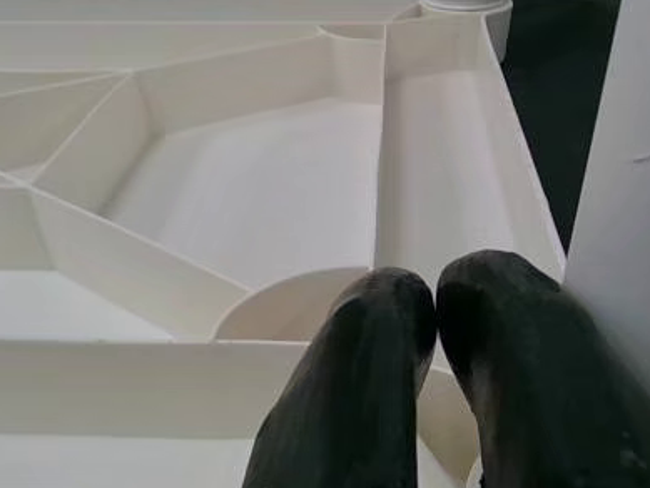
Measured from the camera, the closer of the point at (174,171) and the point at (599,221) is the point at (599,221).
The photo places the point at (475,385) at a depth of 82mm.
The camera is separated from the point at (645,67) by 70mm.
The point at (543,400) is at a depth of 64mm.
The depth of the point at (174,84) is 324mm.
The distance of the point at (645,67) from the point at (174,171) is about 251mm.
